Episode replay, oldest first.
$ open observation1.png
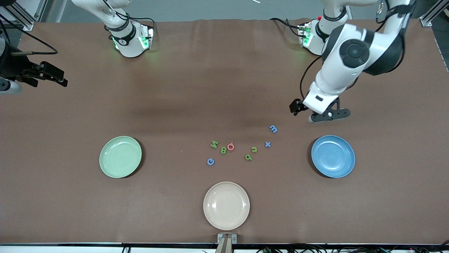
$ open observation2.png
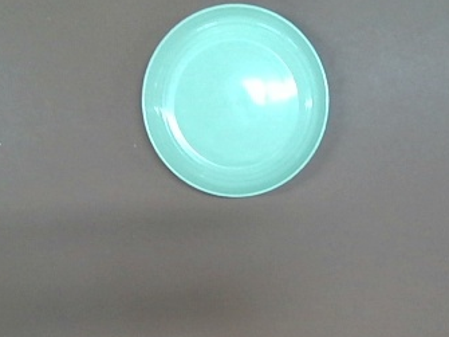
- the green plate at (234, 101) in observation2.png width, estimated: 199mm.
